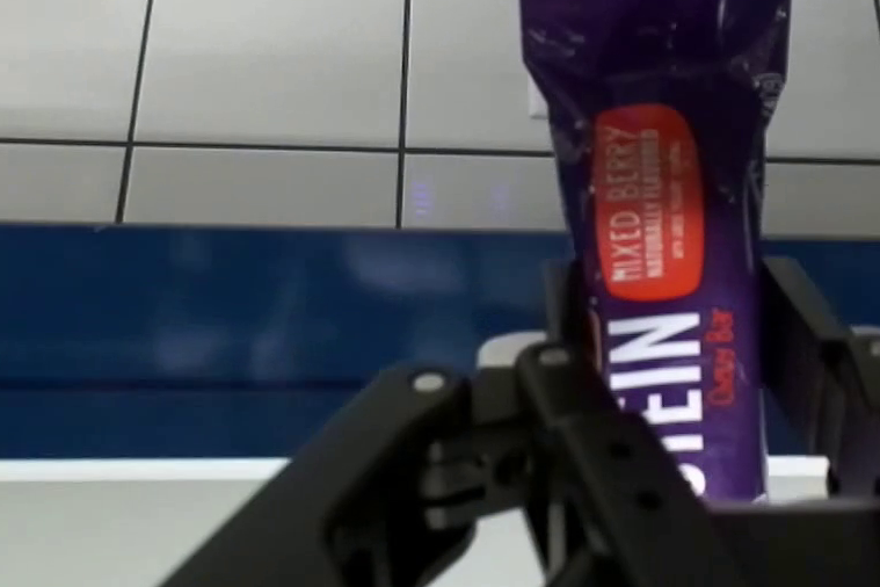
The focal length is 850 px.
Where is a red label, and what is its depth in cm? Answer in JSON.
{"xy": [645, 159], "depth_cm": 14.8}
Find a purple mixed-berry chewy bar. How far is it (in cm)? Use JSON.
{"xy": [655, 12], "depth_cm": 14.2}
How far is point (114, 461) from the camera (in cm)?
25.1
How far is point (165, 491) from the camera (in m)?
0.529
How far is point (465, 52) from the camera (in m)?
0.678
